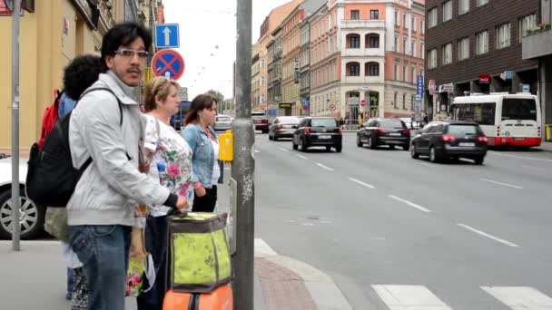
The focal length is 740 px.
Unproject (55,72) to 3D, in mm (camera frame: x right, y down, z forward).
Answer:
(-4651, -1736, 15617)

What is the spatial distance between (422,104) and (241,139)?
209ft

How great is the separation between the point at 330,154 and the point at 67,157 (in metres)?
26.7

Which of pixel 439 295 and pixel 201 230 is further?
pixel 439 295

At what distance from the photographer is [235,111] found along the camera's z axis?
5352mm

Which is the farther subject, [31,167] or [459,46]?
[459,46]

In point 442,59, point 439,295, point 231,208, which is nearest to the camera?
point 231,208

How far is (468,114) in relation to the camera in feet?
120

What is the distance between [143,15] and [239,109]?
49.7m

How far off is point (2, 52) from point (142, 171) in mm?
12298

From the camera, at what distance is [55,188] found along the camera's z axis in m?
3.39

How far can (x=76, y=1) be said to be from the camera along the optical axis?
1756 cm

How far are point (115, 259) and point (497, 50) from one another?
45.2 m

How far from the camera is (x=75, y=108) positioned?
11.2ft

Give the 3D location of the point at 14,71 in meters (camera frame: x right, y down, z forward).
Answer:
(-2.73, -0.88, 7.72)

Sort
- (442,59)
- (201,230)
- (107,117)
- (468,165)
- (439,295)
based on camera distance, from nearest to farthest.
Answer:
1. (107,117)
2. (201,230)
3. (439,295)
4. (468,165)
5. (442,59)

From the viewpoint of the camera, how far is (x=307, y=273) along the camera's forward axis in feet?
23.9

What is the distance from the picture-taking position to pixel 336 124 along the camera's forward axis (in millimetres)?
31547

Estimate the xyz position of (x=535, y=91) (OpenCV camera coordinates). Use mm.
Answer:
(14858, -3669, 42375)

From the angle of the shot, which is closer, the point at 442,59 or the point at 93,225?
the point at 93,225

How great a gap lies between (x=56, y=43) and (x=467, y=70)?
3976 centimetres

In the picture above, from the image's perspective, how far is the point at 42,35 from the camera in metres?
15.3

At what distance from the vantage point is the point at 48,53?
15398 millimetres
